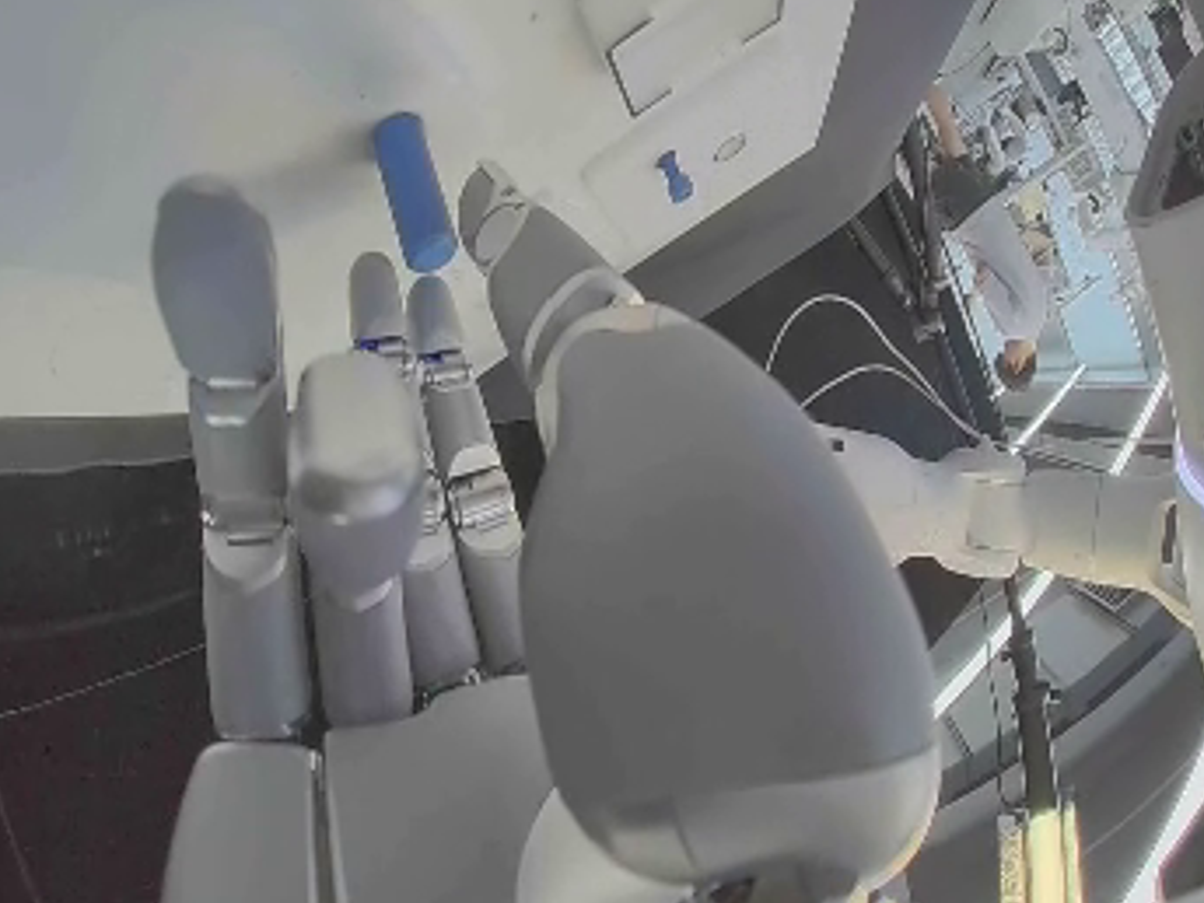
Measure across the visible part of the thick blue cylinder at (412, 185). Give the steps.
Physical size ≈ 4.2 cm
Opposite edges: (394, 118), (435, 266)
Apparent size = √((435 - 394)² + (266 - 118)²) = 154 px
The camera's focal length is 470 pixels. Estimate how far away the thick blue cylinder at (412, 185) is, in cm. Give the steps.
Depth = focal length · physical size / apparent size = 470 · 4.2 / 154 = 12.8 cm
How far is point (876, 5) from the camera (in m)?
0.188
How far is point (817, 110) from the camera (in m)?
0.269
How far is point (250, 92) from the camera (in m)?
0.098
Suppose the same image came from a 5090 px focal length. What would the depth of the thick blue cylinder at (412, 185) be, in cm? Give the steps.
Depth = focal length · physical size / apparent size = 5090 · 4.2 / 154 = 138.8 cm
